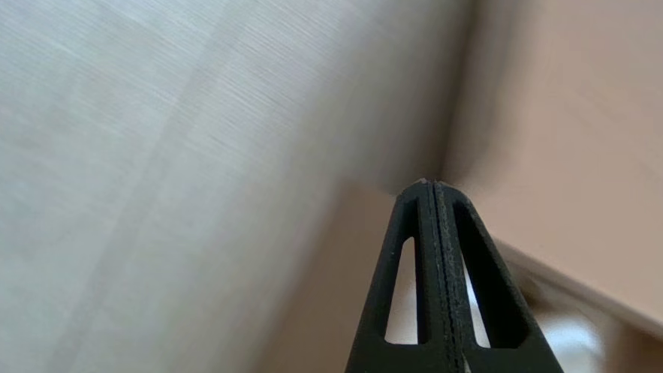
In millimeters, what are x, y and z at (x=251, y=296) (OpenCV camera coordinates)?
(-44, 61, 272)

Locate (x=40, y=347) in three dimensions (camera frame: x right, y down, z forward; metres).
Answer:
(-0.136, 0.076, 0.241)

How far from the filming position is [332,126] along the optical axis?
0.891ft

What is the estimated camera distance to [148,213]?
247mm

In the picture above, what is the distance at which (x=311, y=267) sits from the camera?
0.28m

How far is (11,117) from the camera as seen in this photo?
22.3 centimetres

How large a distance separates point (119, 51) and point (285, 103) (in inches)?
3.04

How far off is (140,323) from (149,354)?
18 mm

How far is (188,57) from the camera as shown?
242 mm

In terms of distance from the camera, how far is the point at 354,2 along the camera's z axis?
26.4 centimetres

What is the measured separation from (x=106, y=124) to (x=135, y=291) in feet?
0.27

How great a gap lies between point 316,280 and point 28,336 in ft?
0.45

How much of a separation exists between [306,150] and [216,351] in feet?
0.40

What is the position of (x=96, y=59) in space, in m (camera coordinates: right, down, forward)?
(-0.101, -0.055, 0.230)

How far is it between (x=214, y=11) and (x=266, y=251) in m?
0.12

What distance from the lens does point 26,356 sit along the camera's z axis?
0.24 metres

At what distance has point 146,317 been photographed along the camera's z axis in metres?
0.26

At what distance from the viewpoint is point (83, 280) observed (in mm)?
243
